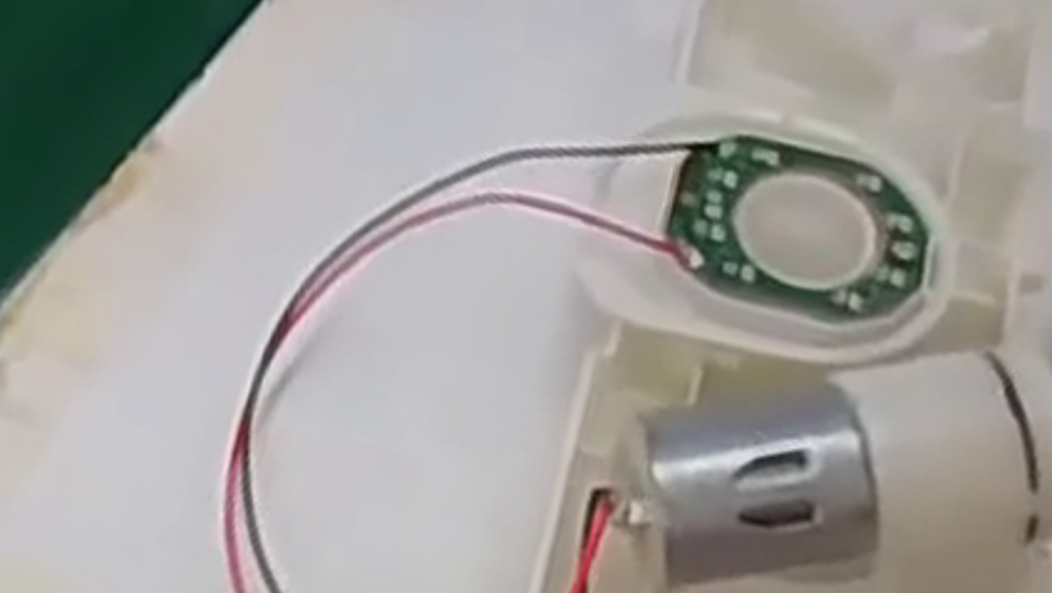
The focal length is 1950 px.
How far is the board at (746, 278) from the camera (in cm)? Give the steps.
Edges: (670, 197), (928, 262)
True span ≈ 4.1 cm
Span in the image = √((928 - 670)² + (262 - 197)²) = 266 px
Distance = focal length · true span / span in the image = 1950 · 4.1 / 266 = 30.1 cm
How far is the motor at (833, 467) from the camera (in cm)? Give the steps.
Edges: (622, 498), (1039, 445)
True span ≈ 5.7 cm
Span in the image = √((1039 - 622)² + (498 - 445)²) = 420 px
Distance = focal length · true span / span in the image = 1950 · 5.7 / 420 = 26.5 cm
